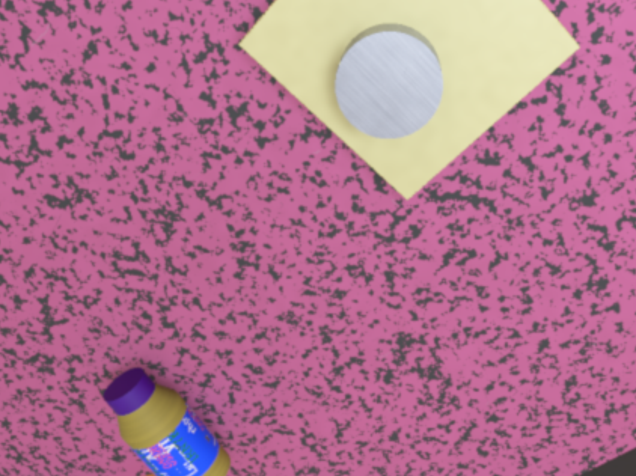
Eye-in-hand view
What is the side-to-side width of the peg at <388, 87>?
5 cm
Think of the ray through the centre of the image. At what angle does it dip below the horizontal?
60°
